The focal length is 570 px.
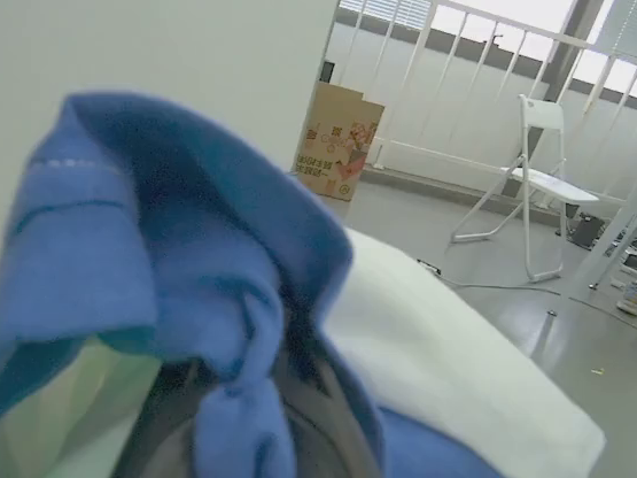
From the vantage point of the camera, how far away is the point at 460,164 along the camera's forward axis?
4.062 meters

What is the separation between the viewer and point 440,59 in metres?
3.853

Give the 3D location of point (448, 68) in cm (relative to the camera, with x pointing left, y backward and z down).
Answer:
(-81.4, -389.0, -110.1)

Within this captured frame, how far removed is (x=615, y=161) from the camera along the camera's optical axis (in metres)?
4.132

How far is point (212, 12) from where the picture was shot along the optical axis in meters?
1.082

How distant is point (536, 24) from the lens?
3.816 metres

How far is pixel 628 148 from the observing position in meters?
4.105

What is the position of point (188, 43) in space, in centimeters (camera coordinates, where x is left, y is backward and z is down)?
(24.9, -106.9, -37.6)

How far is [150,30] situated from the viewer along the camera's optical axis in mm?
1007

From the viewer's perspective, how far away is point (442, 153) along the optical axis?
4.050 meters

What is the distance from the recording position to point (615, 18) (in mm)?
3830
